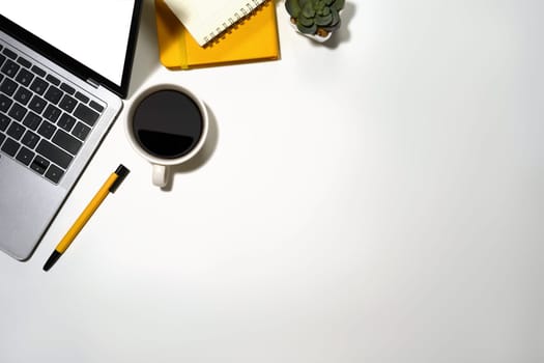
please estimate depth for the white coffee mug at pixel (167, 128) Approximately 930 mm.
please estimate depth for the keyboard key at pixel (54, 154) Approximately 935 mm.
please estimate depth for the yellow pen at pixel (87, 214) Approximately 956 mm.
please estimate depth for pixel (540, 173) Approximately 1013 mm.
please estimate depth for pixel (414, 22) Approximately 993 mm.
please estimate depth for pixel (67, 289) Approximately 962 mm.
